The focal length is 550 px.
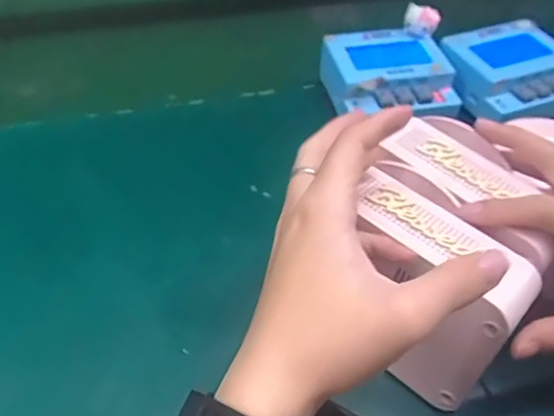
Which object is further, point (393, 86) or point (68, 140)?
point (68, 140)

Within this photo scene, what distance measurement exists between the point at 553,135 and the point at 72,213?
56.6 centimetres

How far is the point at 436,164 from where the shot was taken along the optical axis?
0.325 m

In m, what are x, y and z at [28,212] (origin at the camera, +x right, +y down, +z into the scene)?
(-0.326, 0.006, 0.727)

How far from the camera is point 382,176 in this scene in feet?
1.034

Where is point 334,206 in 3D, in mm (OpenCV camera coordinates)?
(24, -1, 233)

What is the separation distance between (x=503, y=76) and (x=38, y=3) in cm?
81.2

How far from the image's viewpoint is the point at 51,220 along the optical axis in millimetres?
727

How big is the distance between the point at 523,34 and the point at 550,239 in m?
0.317

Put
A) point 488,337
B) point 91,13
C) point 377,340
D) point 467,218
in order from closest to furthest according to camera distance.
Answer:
point 377,340, point 488,337, point 467,218, point 91,13

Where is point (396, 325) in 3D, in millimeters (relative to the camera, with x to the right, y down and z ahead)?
(44, 43, 202)

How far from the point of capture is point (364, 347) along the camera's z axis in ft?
0.666

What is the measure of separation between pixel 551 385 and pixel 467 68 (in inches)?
11.08

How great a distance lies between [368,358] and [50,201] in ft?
2.020

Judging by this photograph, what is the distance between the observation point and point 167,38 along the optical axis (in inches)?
28.09

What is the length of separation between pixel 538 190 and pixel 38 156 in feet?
1.946

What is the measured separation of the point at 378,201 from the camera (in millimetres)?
300

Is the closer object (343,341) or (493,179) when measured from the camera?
(343,341)

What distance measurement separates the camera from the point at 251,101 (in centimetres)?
55.0

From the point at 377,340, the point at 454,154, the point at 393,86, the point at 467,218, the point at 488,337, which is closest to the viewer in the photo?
the point at 377,340

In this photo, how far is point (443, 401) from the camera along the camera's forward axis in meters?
0.315

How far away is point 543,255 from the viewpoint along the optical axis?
286 mm

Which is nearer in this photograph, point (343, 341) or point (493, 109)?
point (343, 341)
